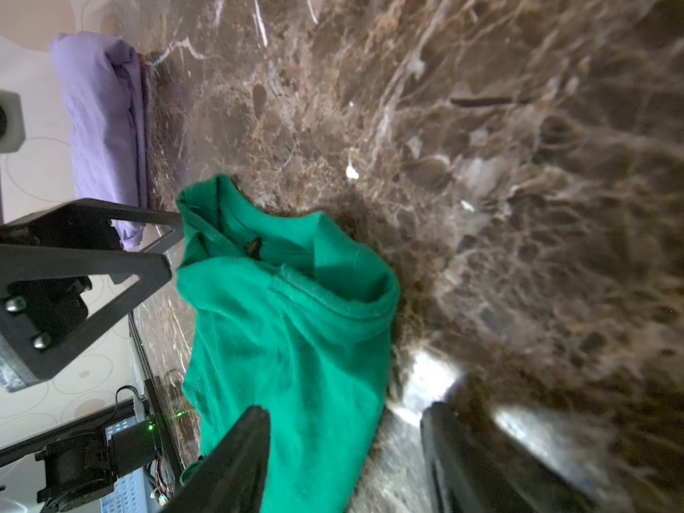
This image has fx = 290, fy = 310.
Q1. how far is the green cloth located at x=293, y=303 off the gripper line vertically in the hand cam
Measure in m. No need to be exact. Return JSON. Positive means down.
A1. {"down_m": -0.02}

Q2. Compared with the jaws, is the green cloth located at x=293, y=303 on the left or the right? Return JSON.
A2. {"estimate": "left"}

Q3. Along the approach axis, how far is the green cloth located at x=293, y=303 ahead of the jaws, in m? No need to be exact. Return JSON.
A3. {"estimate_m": 0.03}

